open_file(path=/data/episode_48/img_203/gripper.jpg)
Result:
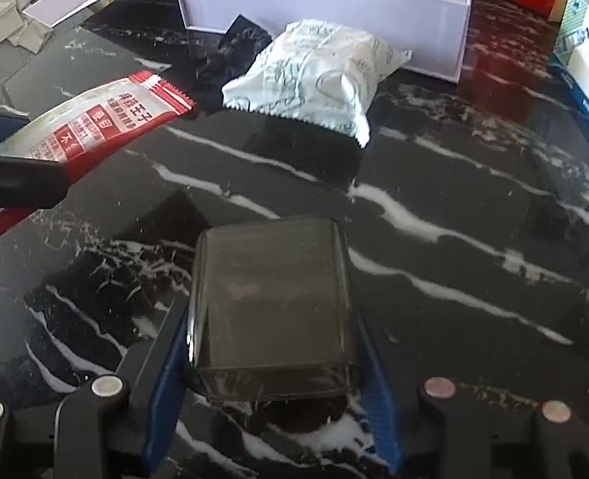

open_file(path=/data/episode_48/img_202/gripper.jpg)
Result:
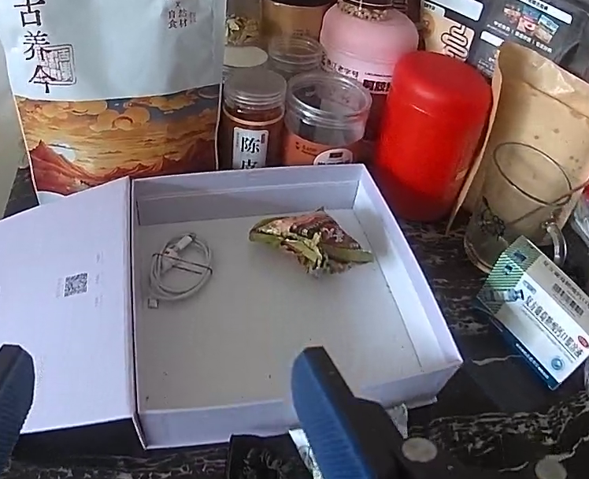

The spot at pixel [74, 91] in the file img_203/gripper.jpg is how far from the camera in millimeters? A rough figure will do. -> 271 mm.
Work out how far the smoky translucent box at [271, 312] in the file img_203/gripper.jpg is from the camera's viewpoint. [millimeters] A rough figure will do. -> 101 mm.
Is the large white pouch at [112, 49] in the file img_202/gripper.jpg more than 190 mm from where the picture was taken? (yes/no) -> Yes.
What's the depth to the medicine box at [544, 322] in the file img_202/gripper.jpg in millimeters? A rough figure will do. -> 379 mm.
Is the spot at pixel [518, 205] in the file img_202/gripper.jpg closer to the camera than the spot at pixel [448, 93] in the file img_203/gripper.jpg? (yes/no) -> No.
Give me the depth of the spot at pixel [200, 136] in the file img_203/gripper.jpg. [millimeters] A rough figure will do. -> 233 mm.
